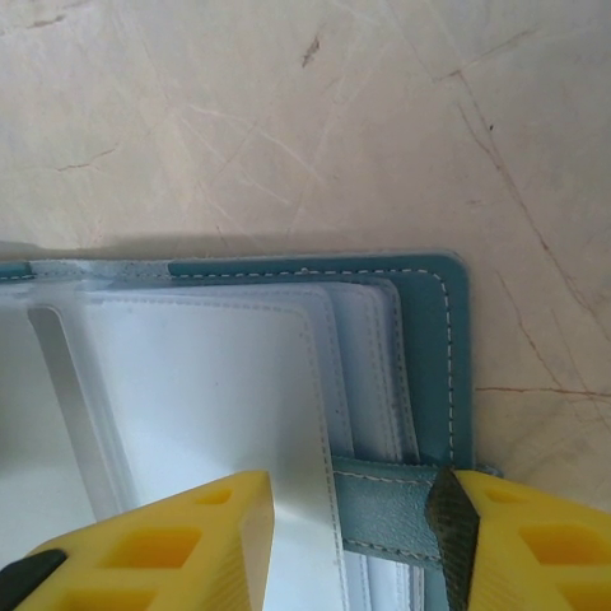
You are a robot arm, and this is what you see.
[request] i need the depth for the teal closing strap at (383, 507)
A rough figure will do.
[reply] The depth is 4 in.
